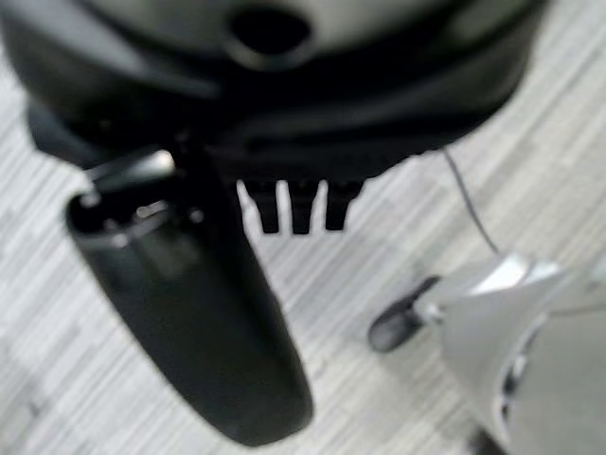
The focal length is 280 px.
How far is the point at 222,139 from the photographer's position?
0.206ft

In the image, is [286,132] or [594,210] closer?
[286,132]

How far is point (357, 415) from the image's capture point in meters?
0.598

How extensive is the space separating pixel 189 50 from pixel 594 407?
132 millimetres

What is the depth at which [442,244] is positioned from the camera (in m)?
0.584

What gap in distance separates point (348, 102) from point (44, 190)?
0.881 metres

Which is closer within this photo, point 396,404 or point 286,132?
point 286,132

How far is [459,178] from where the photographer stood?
0.582 meters

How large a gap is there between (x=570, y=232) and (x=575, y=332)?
641 mm

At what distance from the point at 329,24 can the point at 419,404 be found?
0.687 metres

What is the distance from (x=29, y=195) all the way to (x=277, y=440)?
906 millimetres

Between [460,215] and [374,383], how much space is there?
388 millimetres

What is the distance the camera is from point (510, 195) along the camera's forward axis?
57.9 cm

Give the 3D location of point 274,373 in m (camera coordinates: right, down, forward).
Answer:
(-0.006, 0.030, 0.062)

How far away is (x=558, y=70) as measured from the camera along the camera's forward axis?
0.581 meters

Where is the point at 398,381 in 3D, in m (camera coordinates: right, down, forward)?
(0.197, 0.296, 0.587)

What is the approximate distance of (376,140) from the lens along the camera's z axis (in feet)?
0.223

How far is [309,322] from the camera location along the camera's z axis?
0.614 meters

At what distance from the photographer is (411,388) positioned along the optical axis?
0.582 m

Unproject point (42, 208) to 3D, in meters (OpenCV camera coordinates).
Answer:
(-0.620, -0.069, 0.679)

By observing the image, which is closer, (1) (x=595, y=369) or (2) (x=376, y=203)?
(1) (x=595, y=369)
